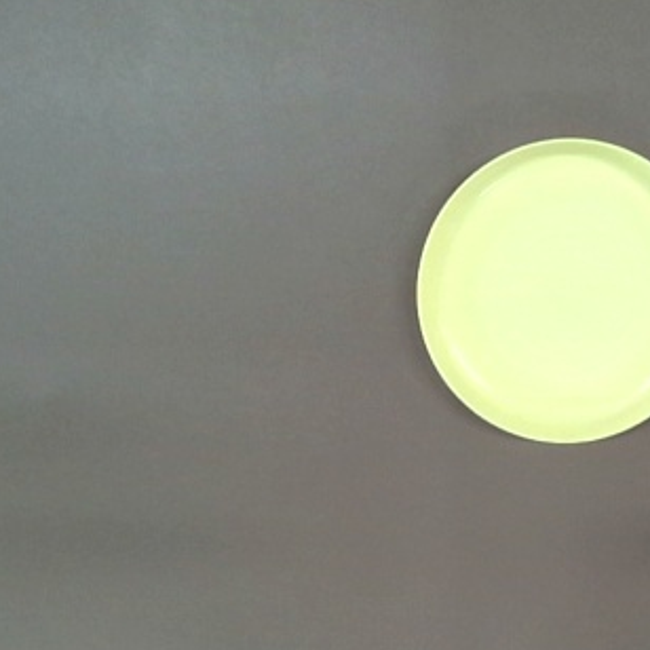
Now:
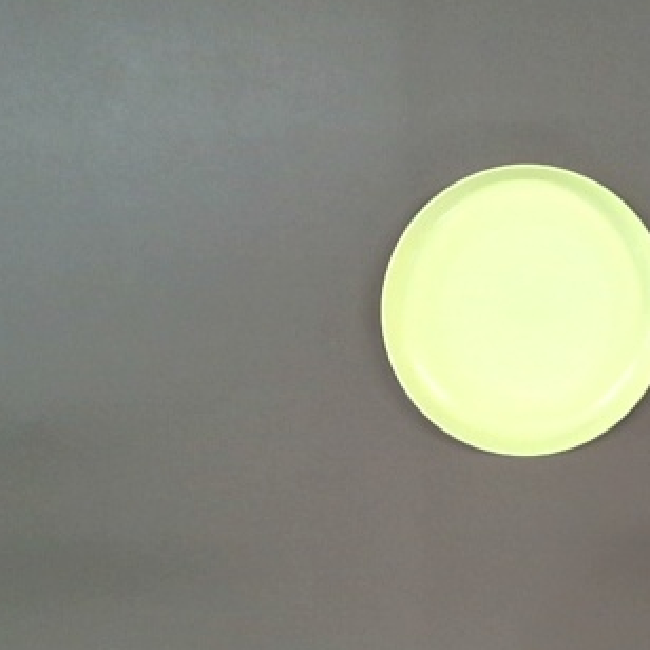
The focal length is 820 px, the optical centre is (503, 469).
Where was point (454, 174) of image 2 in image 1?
[498, 146]
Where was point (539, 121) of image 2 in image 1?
[588, 93]
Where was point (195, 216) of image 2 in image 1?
[225, 184]
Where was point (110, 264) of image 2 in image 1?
[137, 233]
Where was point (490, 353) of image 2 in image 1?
[528, 335]
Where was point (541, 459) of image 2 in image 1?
[579, 446]
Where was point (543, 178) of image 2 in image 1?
[590, 153]
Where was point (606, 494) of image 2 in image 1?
[643, 485]
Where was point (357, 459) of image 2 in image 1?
[387, 441]
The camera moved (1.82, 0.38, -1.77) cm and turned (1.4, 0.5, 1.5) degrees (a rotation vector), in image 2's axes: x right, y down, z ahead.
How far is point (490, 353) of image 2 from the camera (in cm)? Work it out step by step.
Same point in image 1: (528, 335)
Lens distortion: small
Corrected for the turn = (528, 335) rotated by (-1.4, -0.5, -1.5) degrees = (518, 355)
Shift in x = 518 - 490 = 28 px
Pixels from centre = 518 - 503 = 15 px
Depth = (focal length * move right - pixels from centre * move ahead) / shift = (820 * 1.82 - 15 * (-1.77)) / 28 = (1492.4 - (-26.55)) / 28 = 1518.95 / 28 = 54.2 cm
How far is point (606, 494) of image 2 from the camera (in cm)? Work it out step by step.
Same point in image 1: (643, 485)
Lens distortion: small
Corrected for the turn = (643, 485) rotated by (-1.4, -0.5, -1.5) degrees = (636, 501)
Shift in x = 636 - 606 = 30 px
Pixels from centre = 636 - 503 = 133 px
Depth = (focal length * move right - pixels from centre * move ahead) / shift = (820 * 1.82 - 133 * (-1.77)) / 30 = (1492.4 - (-235.41)) / 30 = 1727.81 / 30 = 57.6 cm
